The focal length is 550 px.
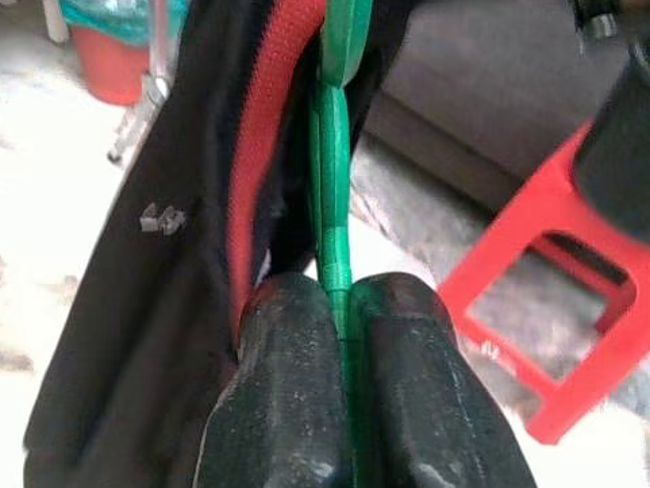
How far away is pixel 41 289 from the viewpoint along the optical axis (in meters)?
0.909

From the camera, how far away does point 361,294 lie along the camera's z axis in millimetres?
88

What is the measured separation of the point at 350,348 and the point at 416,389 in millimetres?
22

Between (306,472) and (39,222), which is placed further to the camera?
(39,222)

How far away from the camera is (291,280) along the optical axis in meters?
0.086

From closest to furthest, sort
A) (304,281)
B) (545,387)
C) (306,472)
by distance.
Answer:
(306,472) < (304,281) < (545,387)

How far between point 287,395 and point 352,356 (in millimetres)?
23

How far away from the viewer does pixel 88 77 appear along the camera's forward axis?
1.229 metres

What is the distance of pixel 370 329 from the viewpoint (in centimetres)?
7.5

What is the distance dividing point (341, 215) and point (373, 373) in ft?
0.128

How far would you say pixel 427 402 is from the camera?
61 mm

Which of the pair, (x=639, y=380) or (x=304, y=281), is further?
(x=639, y=380)

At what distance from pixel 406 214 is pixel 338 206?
1170mm

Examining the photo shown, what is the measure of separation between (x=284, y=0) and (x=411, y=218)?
117.7 centimetres

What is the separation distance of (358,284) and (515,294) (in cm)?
116.4

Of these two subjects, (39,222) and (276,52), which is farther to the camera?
(39,222)

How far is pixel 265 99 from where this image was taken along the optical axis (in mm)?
102

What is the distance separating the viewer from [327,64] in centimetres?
9.5

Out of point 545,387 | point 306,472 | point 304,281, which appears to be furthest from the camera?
point 545,387

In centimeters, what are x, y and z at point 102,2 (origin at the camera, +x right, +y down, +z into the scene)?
(-47.3, -51.2, 113.3)

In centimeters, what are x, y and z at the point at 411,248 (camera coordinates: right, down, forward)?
(18.5, 1.0, 119.3)

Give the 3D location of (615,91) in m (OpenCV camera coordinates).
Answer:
(0.355, -0.187, 0.685)

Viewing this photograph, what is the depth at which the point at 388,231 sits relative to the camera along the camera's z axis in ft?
3.958
